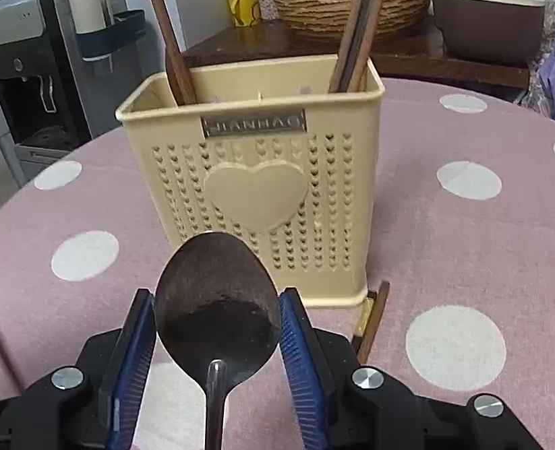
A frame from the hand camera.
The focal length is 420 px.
Taking depth into account, what's the distance between the metal spoon at [216, 299] and the holder at [257, 178]?
A: 0.11 metres B: 0.07 metres
A
Taking depth into account, what's the distance between the point at [232, 442] and the point at [243, 301]?
A: 0.26 metres B: 0.14 metres C: 0.49 metres D: 0.08 metres
B
Taking depth into account, what's the distance between the point at [301, 23] and the point at [258, 323]?
A: 0.85 metres B: 1.30 metres
A
Taking depth into account, what's the distance between the point at [507, 113] and the point at [118, 194]?
A: 0.52 metres B: 0.25 metres
A
Please tell me the depth of the holder at [257, 178] as seen from the camera.
A: 0.22 metres B: 0.11 metres
A
what is distance of the metal spoon at [216, 299] to the camera
A: 0.06 metres B: 0.12 metres
B
